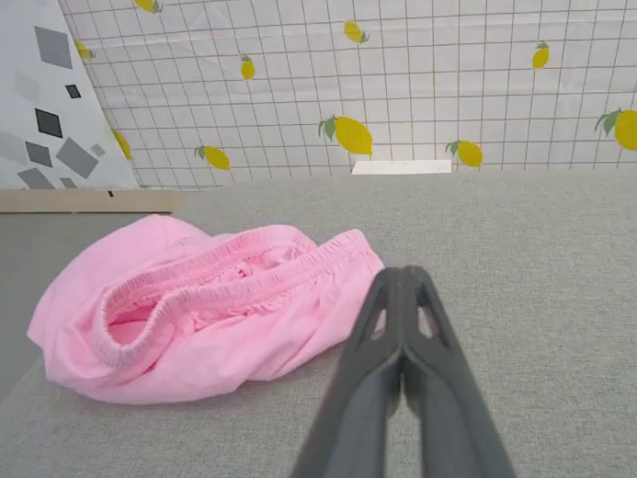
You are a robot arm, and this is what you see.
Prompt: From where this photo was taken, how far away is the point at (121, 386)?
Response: 29.4 cm

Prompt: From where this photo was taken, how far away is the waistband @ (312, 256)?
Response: 31.4 cm

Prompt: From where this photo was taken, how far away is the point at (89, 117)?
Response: 115.5 cm

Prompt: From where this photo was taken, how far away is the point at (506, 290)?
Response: 31.3 cm

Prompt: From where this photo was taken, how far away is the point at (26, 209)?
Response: 140.5 cm

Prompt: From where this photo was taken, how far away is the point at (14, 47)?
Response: 108.6 cm

